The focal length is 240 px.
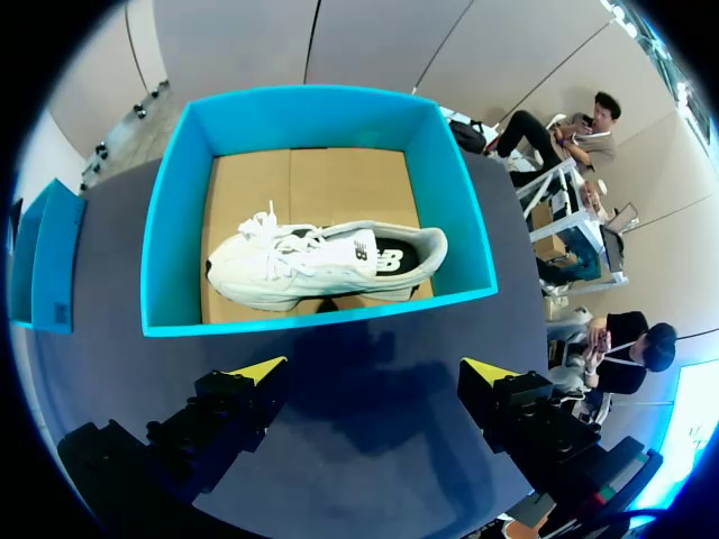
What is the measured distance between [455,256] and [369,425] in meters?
0.277

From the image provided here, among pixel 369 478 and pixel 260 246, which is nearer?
pixel 260 246

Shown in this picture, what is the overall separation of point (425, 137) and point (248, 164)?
0.967 ft

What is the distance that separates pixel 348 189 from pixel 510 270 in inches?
14.15

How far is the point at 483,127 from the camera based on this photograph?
1.633m

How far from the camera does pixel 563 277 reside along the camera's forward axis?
4.068 feet

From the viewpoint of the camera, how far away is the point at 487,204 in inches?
18.07

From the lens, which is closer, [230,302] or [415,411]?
[230,302]

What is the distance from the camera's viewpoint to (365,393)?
0.314 meters

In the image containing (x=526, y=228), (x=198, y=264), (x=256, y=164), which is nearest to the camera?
(x=198, y=264)

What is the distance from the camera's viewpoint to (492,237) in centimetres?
44.3

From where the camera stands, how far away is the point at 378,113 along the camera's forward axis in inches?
12.00

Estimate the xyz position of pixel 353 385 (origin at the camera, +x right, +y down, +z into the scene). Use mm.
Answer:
(-31, 156, 312)

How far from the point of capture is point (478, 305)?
1.301ft

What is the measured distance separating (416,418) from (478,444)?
17.0 cm

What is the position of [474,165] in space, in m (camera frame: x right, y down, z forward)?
(0.234, -0.260, 0.478)

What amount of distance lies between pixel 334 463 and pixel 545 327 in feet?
1.725

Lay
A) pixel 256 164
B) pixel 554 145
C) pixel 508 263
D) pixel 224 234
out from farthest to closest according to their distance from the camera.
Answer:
pixel 554 145 > pixel 508 263 > pixel 256 164 > pixel 224 234

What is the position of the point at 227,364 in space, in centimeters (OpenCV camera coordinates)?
(-20.6, 12.3, 26.8)

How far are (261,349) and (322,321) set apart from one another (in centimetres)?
16.6

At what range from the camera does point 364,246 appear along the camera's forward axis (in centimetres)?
24.9

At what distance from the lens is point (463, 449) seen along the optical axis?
33.4 centimetres

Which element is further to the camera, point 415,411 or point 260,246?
point 415,411
